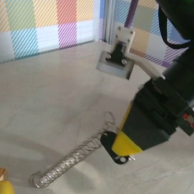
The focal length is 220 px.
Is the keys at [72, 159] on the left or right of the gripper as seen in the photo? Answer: The keys at [72, 159]? left.
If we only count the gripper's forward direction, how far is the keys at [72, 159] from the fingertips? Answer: I'd say 18.4 cm.
